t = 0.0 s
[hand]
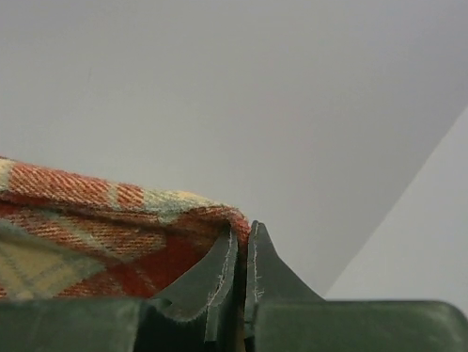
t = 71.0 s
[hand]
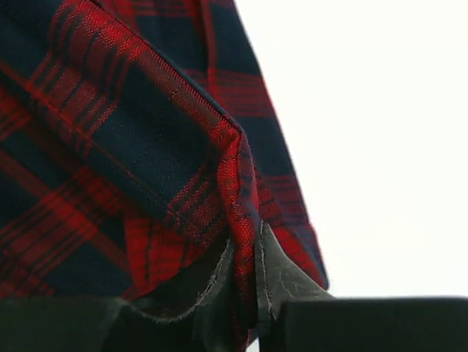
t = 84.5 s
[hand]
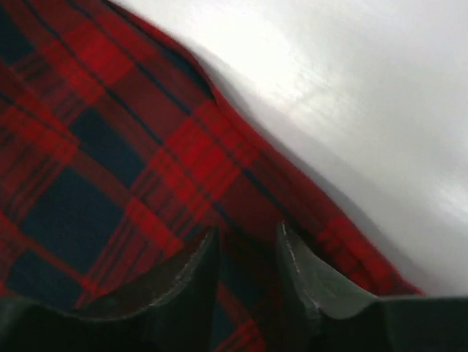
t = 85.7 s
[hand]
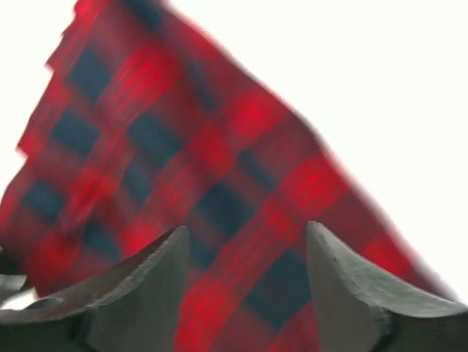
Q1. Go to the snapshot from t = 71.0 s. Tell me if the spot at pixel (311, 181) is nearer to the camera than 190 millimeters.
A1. no

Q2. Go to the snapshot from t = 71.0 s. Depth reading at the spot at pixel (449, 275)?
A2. 346 millimeters

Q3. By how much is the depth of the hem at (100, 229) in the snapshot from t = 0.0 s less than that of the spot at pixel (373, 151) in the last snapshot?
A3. 153 millimeters

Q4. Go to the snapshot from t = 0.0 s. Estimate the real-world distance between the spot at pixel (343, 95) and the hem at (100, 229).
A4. 484 millimeters

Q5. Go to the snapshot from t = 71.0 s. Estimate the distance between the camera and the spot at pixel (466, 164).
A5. 368 millimeters

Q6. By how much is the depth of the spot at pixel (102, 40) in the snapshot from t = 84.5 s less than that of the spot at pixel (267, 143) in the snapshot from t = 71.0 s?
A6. 53 millimeters

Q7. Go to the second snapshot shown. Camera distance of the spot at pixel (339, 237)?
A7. 315 millimeters

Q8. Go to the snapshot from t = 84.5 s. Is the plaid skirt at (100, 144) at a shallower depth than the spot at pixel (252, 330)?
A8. no

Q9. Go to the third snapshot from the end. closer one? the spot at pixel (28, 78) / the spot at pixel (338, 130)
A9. the spot at pixel (28, 78)

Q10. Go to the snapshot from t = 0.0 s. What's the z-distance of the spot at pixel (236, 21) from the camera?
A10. 543 millimeters

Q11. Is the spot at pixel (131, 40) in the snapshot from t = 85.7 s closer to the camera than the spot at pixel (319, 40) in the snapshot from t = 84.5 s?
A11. no

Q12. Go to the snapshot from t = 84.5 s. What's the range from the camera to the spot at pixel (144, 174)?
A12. 195 millimeters

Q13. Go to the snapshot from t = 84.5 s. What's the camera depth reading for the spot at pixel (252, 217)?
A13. 173 millimeters

